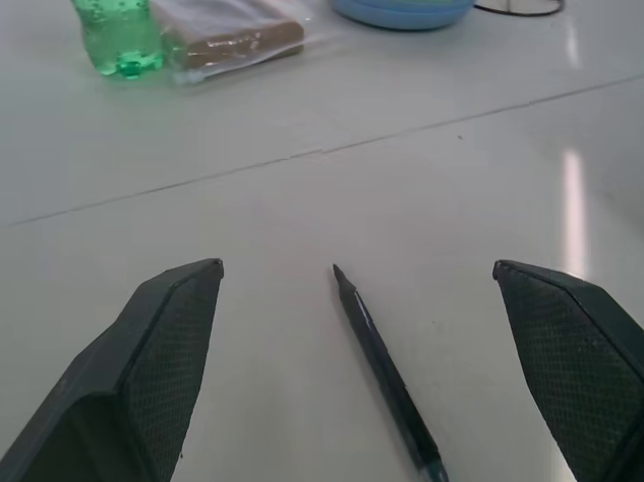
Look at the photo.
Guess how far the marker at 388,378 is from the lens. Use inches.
It's roughly 6.8 inches from the lens.
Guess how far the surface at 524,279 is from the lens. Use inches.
It's roughly 3.5 inches from the lens.
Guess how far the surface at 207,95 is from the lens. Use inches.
It's roughly 13.2 inches from the lens.
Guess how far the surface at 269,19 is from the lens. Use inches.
It's roughly 14.4 inches from the lens.
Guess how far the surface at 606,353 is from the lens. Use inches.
It's roughly 2.5 inches from the lens.
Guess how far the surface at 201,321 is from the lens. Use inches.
It's roughly 3.5 inches from the lens.
